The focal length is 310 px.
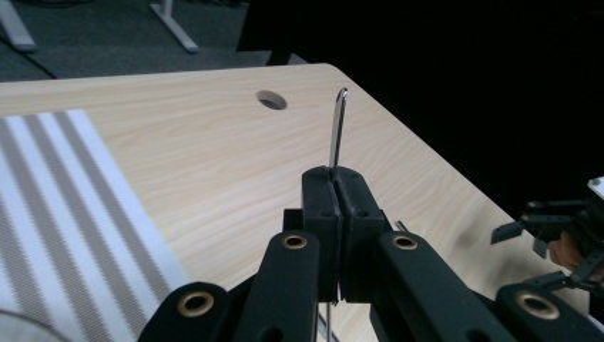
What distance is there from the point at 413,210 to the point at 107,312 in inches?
14.46

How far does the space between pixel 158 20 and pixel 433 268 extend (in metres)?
2.211

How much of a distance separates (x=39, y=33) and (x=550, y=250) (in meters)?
1.925

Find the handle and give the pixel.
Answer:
(338, 128)

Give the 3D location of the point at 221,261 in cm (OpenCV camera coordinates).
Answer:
(-7.0, 7.8, 26.8)

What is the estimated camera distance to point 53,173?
0.261 meters

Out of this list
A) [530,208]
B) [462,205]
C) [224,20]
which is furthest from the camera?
[224,20]

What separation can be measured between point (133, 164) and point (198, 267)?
124 millimetres

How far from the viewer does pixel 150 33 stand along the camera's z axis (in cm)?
172.4

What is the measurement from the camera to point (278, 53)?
1730 millimetres

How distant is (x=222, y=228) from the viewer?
29.0cm

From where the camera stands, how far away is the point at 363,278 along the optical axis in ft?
0.268

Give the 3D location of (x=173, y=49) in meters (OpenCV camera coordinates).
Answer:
(-0.716, -0.678, 1.707)

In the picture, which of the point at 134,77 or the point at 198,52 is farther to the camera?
the point at 198,52

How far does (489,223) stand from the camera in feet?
1.588

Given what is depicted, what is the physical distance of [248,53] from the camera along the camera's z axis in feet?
6.568

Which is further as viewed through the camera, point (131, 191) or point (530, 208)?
point (530, 208)

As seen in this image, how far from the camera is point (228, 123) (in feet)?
1.308
